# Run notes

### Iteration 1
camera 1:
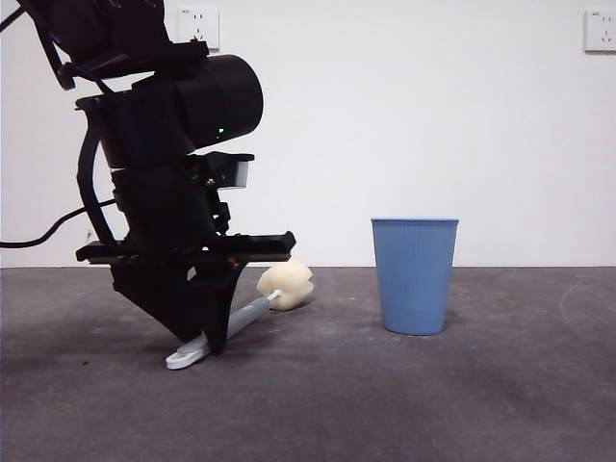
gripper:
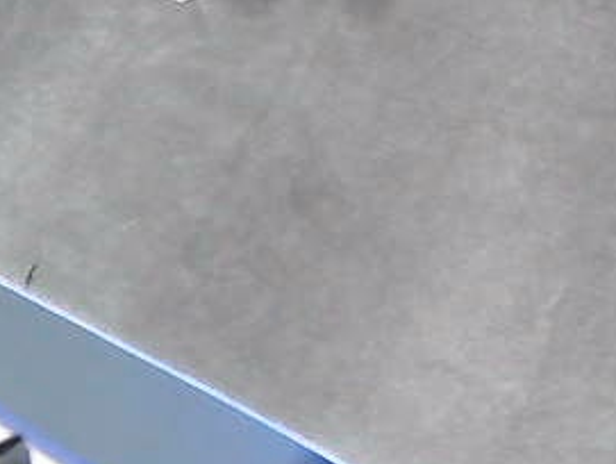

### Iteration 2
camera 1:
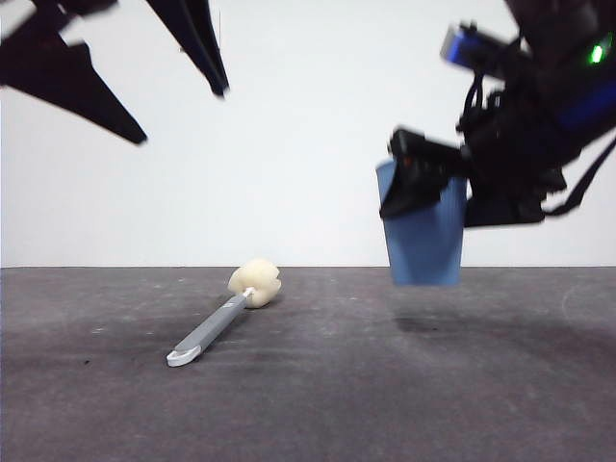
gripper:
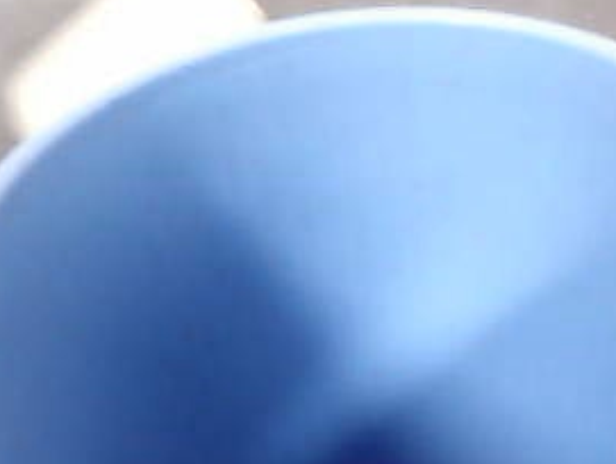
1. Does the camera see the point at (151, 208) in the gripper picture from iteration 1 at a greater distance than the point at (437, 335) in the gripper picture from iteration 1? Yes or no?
Yes
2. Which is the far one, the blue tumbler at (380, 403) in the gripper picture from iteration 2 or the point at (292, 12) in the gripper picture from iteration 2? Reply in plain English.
Of the two, the blue tumbler at (380, 403) in the gripper picture from iteration 2 and the point at (292, 12) in the gripper picture from iteration 2, the farther is the point at (292, 12) in the gripper picture from iteration 2.
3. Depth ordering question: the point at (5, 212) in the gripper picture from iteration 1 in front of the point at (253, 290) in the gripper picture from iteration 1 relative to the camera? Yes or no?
No
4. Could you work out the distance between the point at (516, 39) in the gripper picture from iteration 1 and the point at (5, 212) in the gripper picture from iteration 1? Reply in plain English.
Measured point to point, the point at (516, 39) in the gripper picture from iteration 1 and the point at (5, 212) in the gripper picture from iteration 1 are 0.229 m apart.
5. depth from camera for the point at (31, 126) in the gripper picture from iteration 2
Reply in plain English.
In camera coordinates, the point at (31, 126) in the gripper picture from iteration 2 has a depth of 0.314 m.
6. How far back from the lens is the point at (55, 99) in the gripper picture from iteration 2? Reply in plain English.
From where the picture was taken, the point at (55, 99) in the gripper picture from iteration 2 is about 0.306 m away.
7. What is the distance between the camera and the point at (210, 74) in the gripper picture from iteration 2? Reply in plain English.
The distance from the camera to the point at (210, 74) in the gripper picture from iteration 2 is 0.113 m.
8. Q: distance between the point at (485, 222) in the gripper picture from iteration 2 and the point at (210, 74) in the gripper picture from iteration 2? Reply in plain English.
As the crow flies, the point at (485, 222) in the gripper picture from iteration 2 to the point at (210, 74) in the gripper picture from iteration 2 is 0.037 m.
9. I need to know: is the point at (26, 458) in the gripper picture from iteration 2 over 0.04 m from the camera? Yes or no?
Yes
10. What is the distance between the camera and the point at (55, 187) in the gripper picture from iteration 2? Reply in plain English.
The distance between the lens and the point at (55, 187) in the gripper picture from iteration 2 is 0.104 m.
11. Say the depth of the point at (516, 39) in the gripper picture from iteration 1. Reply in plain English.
The estimated depth of the point at (516, 39) in the gripper picture from iteration 1 from the camera is 0.355 m.
